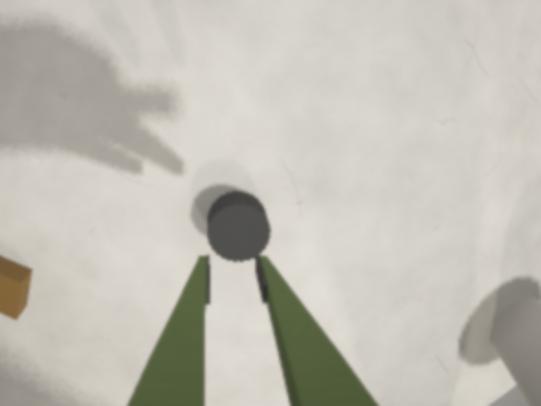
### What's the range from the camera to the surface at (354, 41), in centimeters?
Estimated at 19.9 cm.

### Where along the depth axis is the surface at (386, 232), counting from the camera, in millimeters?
The surface at (386, 232) sits about 241 mm away.

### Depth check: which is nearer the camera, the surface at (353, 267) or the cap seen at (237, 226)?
The cap seen at (237, 226), it seems.

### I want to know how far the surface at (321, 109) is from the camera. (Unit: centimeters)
Around 20.9 cm.

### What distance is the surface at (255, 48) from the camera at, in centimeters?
The surface at (255, 48) sits about 19.4 cm away.

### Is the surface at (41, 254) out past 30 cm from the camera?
no

